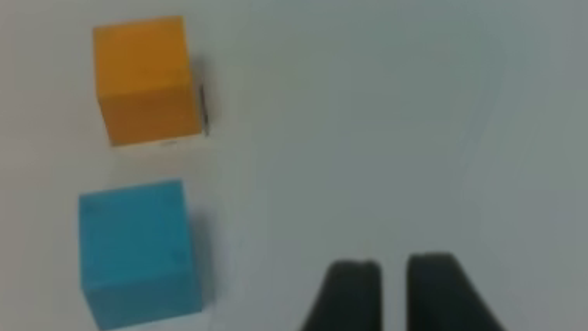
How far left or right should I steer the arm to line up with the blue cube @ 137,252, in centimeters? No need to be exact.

left 8 centimeters

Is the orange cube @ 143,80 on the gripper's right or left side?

left

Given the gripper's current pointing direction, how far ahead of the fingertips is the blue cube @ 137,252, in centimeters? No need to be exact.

21 centimeters

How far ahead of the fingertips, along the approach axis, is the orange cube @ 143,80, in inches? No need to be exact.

11 inches

